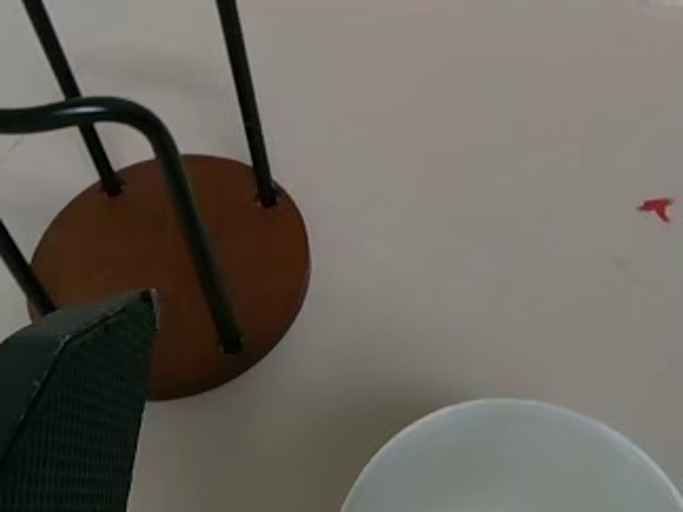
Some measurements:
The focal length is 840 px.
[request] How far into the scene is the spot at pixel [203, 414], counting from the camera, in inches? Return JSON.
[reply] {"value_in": 10.3}
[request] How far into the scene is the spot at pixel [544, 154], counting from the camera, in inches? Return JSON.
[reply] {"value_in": 12.2}
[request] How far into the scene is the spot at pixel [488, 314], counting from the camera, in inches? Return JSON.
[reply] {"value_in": 10.8}
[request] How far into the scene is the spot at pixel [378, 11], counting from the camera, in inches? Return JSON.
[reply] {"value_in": 14.3}
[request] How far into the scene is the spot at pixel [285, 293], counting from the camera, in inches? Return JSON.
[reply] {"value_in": 11.0}
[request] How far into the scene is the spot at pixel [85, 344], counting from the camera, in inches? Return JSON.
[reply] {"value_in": 3.2}
